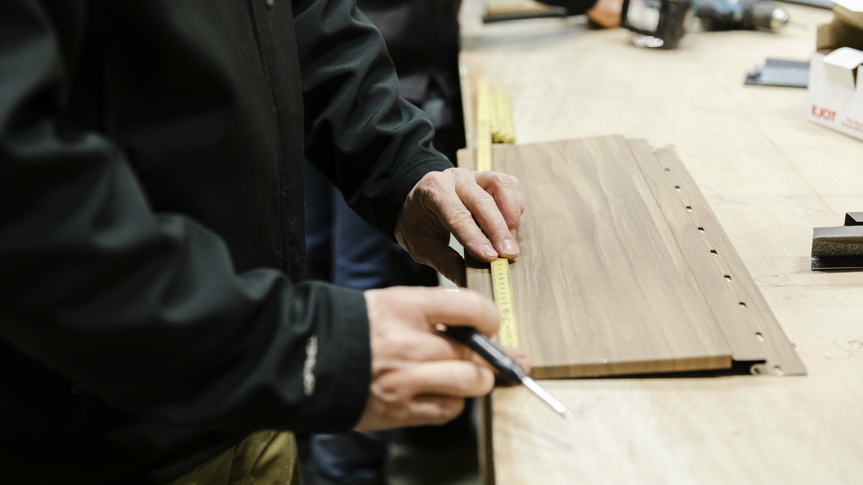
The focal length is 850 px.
1. open gripper how much for the yellow folding ruler near column 497, row 264 in centimeters?
1.5 cm
2. At what distance from the camera does the yellow folding ruler near column 497, row 264 appear?
A. 175.7 cm
B. 325.6 cm
C. 94.8 cm
C
